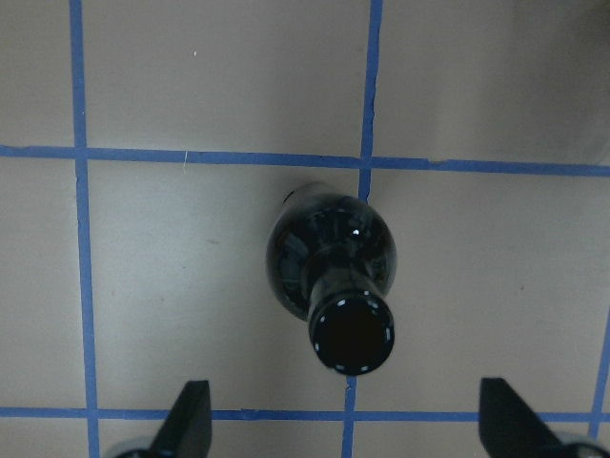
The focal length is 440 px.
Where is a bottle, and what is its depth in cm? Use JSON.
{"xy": [331, 250], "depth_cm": 20.8}
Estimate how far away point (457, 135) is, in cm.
37.7
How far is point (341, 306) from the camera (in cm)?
14.3
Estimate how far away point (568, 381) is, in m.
0.42
